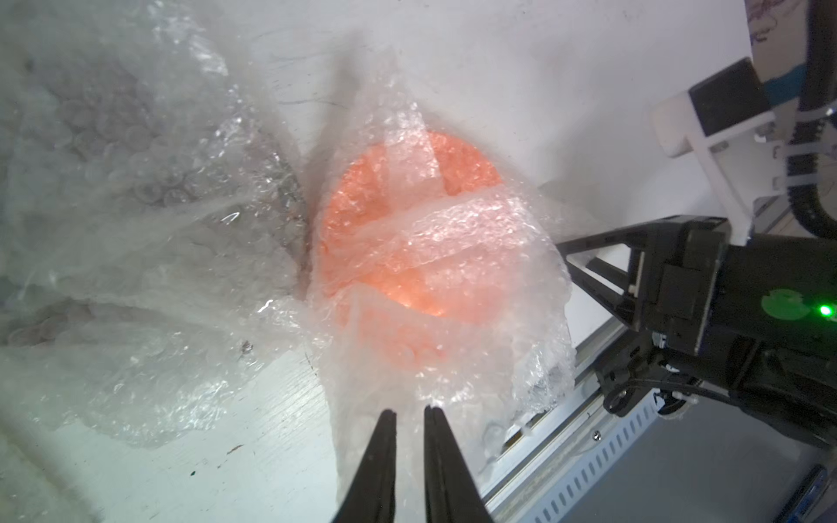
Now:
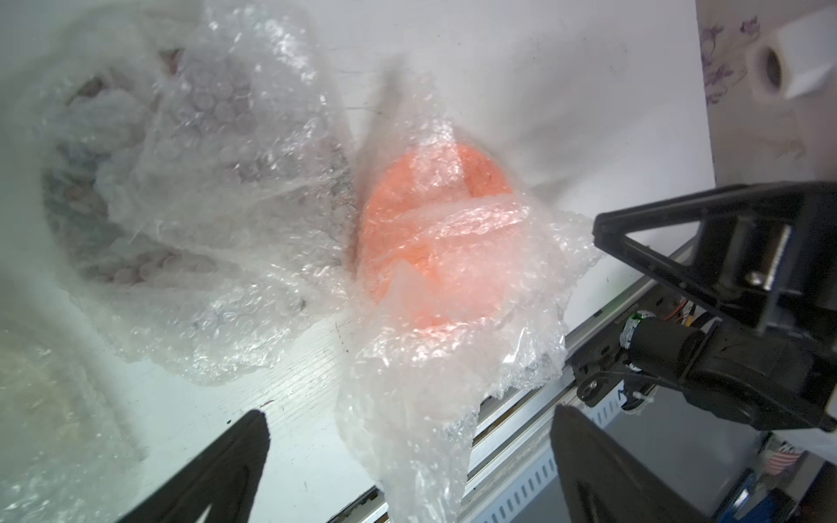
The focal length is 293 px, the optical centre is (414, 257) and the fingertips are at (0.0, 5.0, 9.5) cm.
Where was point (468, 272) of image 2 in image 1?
[448, 283]
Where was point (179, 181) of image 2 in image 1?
[65, 218]
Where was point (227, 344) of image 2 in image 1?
[146, 409]
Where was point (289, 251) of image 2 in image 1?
[220, 286]
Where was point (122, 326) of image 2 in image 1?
[31, 394]
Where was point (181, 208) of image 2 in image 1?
[73, 251]
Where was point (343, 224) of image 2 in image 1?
[292, 244]
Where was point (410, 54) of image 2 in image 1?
[366, 27]
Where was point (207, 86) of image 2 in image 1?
[80, 96]
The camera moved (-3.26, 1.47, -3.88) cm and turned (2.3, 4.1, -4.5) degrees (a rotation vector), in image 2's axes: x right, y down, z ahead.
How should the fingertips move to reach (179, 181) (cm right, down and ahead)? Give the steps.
Match in image 1: (65, 218)
Lens distortion: small
Without the rotation = (65, 218) rotated by (-2.3, -4.1, 4.5) degrees = (16, 196)
Parallax in x = 16 - 179 = -163 px
Pixels from centre = 16 - 414 = -398 px
Depth = (focal length × move right - pixels from centre × move ahead) / parallax = (293 × (-3.26) - (-398) × (-3.88)) / (-163) = (-955.18 - 1544.24) / (-163) = -2499.42 / (-163) = 15.3 cm
Right of the camera ≈ -12.3 cm
Down from the camera ≈ -3.7 cm
Offset = (right, down, depth) - fingertips = (-12.3, -3.7, 15.3) - (0.0, 5.0, 9.5) = (-12.3, -8.7, 5.8) cm
Between the fingers? no
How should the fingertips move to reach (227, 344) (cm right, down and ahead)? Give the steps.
Match in image 1: (146, 409)
Lens distortion: small
Without the rotation = (146, 409) rotated by (-2.3, -4.1, 4.5) degrees = (85, 412)
Parallax in x = 85 - 227 = -142 px
Pixels from centre = 85 - 414 = -329 px
Depth = (focal length × move right - pixels from centre × move ahead) / parallax = (293 × (-3.26) - (-329) × (-3.88)) / (-142) = (-955.18 - 1276.52) / (-142) = -2231.7 / (-142) = 15.7 cm
Right of the camera ≈ -10.0 cm
Down from the camera ≈ 4.4 cm
Offset = (right, down, depth) - fingertips = (-10.0, 4.4, 15.7) - (0.0, 5.0, 9.5) = (-10.0, -0.6, 6.2) cm
Between the fingers? no
